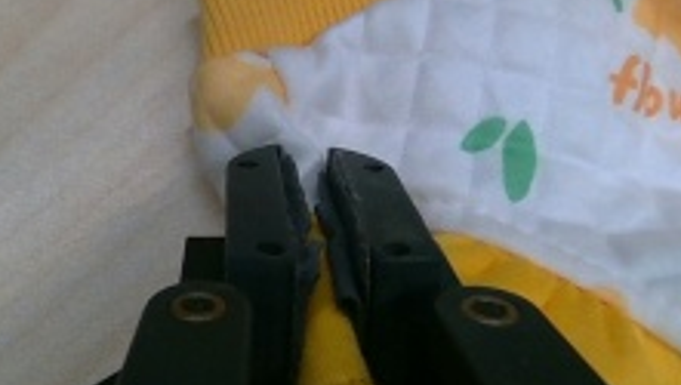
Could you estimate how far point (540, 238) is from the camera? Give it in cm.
9.4

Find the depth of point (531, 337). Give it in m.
0.069

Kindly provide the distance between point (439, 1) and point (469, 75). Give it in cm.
1.7

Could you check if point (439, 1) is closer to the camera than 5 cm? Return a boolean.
False

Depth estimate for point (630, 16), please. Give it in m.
0.123

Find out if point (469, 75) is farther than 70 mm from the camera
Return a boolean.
True

